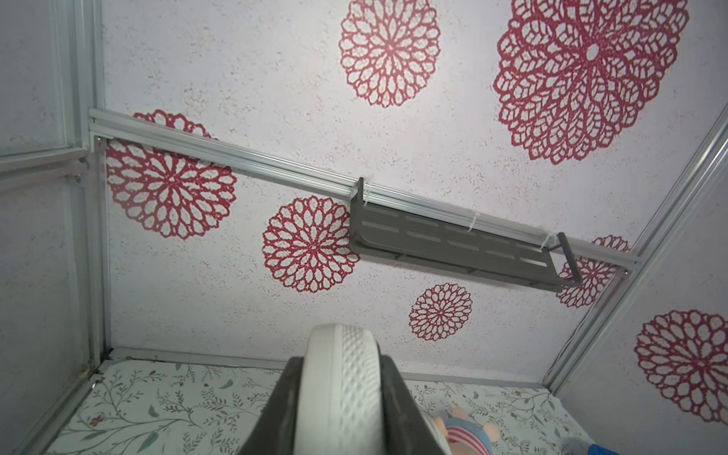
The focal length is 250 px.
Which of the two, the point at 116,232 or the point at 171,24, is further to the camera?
the point at 116,232

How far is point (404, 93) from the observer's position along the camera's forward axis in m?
0.446

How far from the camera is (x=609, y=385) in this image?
2.265 feet

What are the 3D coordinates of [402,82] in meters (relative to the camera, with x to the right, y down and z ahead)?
(0.096, -0.232, 0.439)

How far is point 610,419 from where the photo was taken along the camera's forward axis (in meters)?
0.673

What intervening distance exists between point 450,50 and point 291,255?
45.5cm

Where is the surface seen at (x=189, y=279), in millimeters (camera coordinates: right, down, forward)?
(-305, 99, 496)

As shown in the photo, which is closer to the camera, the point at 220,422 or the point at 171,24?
the point at 171,24

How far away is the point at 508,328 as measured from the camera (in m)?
0.702

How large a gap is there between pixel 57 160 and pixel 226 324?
37.1 centimetres

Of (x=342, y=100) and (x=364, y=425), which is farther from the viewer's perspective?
(x=342, y=100)

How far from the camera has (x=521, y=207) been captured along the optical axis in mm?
572

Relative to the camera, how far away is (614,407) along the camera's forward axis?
0.672 meters

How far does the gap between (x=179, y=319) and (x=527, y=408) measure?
0.866 m

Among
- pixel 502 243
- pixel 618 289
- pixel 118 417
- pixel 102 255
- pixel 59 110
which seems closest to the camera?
pixel 59 110

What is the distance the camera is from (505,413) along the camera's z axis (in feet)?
2.059

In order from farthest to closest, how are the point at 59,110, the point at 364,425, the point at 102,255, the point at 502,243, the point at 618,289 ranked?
the point at 618,289 > the point at 502,243 > the point at 102,255 > the point at 59,110 > the point at 364,425

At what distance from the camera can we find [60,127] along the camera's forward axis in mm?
359

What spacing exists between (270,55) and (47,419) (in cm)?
62.7

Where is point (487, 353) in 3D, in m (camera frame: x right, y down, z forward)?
(0.399, 0.342, 0.719)

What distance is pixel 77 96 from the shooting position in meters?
0.365

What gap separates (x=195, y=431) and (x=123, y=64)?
55.2cm

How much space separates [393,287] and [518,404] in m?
0.468
